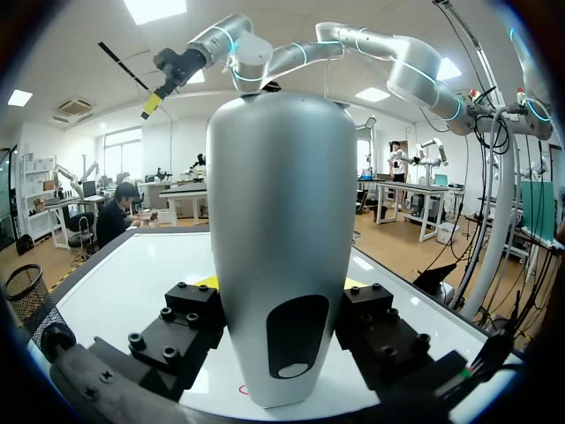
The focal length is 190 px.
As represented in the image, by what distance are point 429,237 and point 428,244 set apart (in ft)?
0.816

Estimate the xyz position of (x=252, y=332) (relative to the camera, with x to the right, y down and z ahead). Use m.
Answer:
(-0.013, 0.055, 0.067)

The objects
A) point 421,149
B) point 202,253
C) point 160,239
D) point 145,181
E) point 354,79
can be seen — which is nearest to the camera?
point 202,253

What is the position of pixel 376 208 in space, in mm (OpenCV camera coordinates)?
(1926, 33, 3457)

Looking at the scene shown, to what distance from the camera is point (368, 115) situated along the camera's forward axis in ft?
14.420

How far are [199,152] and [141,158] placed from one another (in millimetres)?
1840

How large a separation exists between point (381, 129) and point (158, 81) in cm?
582.0

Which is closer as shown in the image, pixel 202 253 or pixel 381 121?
pixel 202 253

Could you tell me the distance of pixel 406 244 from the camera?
2.101 metres

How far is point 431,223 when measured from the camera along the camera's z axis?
2.341m

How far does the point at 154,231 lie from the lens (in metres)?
0.485

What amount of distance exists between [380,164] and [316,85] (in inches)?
124.66

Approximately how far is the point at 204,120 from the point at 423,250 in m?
5.438

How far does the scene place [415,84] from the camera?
28.0 centimetres

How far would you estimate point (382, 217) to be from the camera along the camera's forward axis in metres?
3.121

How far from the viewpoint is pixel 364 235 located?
2.554 meters

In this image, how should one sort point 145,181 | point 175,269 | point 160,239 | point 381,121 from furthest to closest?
1. point 381,121
2. point 145,181
3. point 160,239
4. point 175,269

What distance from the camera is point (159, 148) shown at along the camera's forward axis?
13.691 ft

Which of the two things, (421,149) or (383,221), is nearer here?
(421,149)

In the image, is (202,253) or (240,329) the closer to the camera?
(240,329)

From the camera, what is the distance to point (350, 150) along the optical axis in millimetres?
64

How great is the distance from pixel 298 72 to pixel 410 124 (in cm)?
414.5

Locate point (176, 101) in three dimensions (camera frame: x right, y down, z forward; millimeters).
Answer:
(-2264, -2258, 3072)
